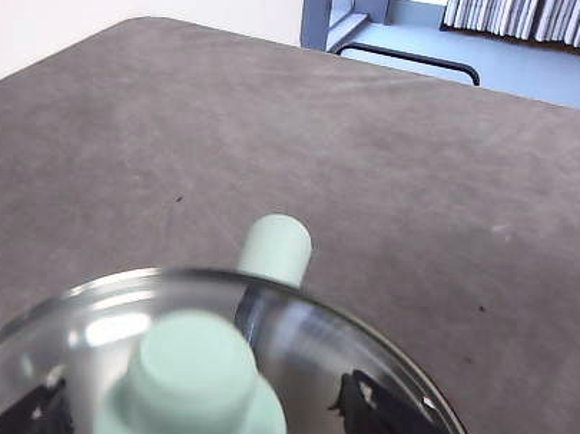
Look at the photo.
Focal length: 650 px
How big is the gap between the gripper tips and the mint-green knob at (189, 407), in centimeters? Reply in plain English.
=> The mint-green knob at (189, 407) is located 2.6 cm from the end effector's fingertips.
